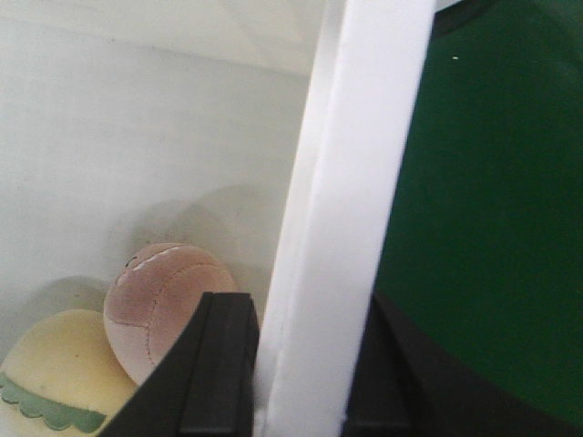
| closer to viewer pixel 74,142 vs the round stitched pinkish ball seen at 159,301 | The round stitched pinkish ball seen at 159,301 |
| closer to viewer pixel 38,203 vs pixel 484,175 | Pixel 38,203 |
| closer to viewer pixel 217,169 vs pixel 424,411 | Pixel 424,411 |
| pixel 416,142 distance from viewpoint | 17.0 inches |
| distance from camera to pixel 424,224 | 16.0 inches |
